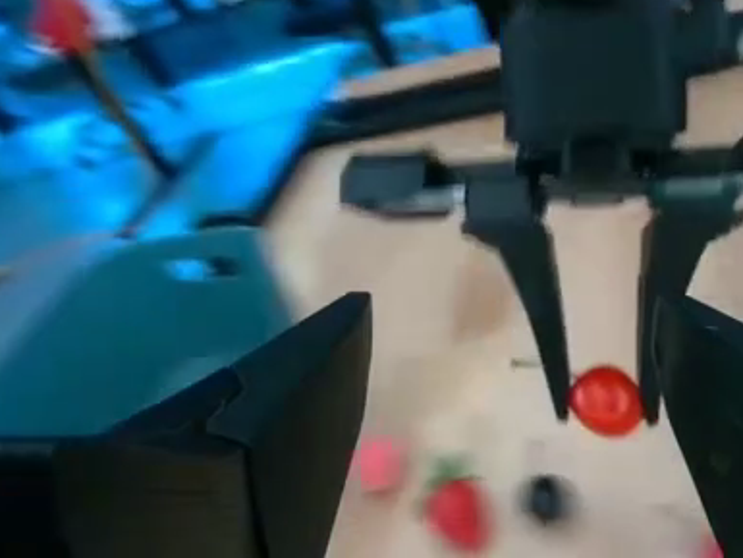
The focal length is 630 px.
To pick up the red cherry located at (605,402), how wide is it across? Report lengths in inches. about 1.0 inches
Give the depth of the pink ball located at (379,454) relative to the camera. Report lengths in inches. about 14.6 inches
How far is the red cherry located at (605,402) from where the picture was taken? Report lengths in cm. about 21.9 centimetres
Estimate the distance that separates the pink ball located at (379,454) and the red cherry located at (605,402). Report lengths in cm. about 19.5 centimetres
